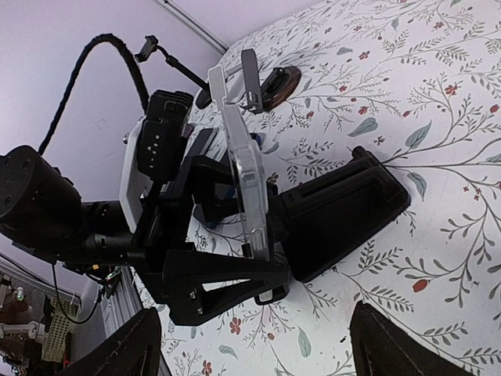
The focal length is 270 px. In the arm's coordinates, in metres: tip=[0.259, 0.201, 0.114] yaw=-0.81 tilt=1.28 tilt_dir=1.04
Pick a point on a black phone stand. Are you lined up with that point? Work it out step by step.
Black phone stand: at (344, 205)
Where the gripper would land if lowered vertically: (364, 337)
Offset right in the image ≈ 0.011 m (measured in the arm's xy plane; from this camera angle, the point appears left of the landing spot)
Offset up in the image ≈ 0.106 m
Image right, in the arm's axes = (cos(yaw), sin(yaw)) = (cos(-0.81), sin(-0.81)) = (0.689, -0.724)
Image up, in the arm's axes = (-sin(yaw), cos(yaw)) = (0.724, 0.689)
Move = offset right · image right + offset up · image up = 0.011 · (0.689, -0.724) + 0.106 · (0.724, 0.689) = (0.084, 0.065) m
Goal = tip + move = (0.259, 0.201) + (0.084, 0.065) = (0.343, 0.266) m
Distance to move = √(0.084² + 0.065²) = 0.106 m
Lined up (within 0.02 m)? 0.106 ≥ 0.02, so no
